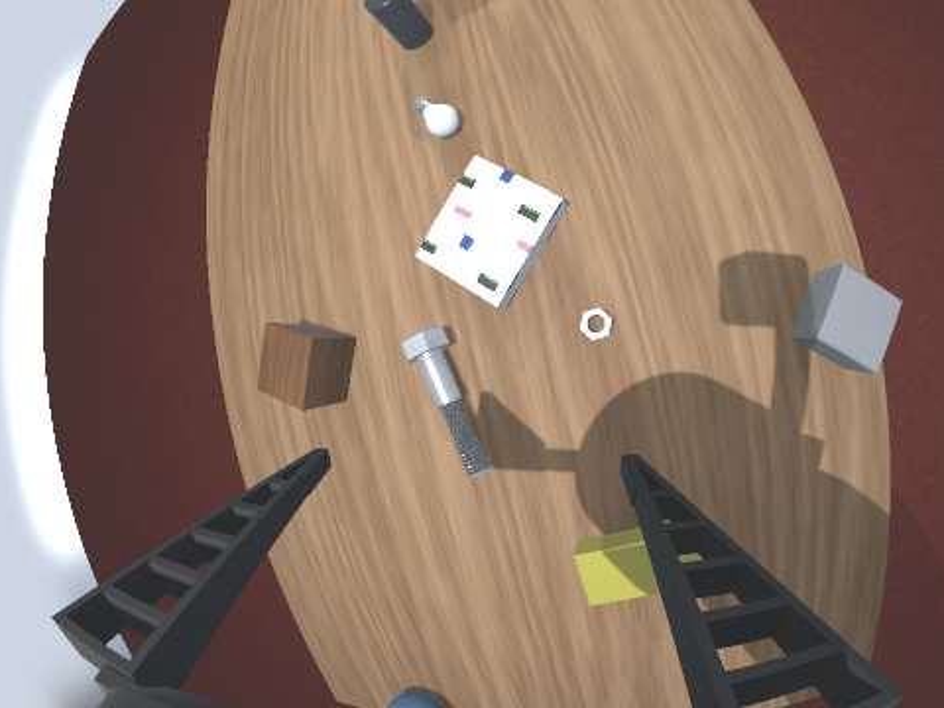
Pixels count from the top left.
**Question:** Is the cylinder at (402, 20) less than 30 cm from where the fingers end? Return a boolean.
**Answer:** false

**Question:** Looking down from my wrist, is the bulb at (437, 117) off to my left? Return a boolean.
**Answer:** true

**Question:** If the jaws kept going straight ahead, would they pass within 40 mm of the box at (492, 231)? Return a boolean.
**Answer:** false

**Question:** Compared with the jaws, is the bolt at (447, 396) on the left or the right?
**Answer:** Left for the bolt at (447, 396).

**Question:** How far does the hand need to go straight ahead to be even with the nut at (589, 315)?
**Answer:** About 15.0 cm.

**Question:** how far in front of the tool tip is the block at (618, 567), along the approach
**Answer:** Looks like 8.8 cm.

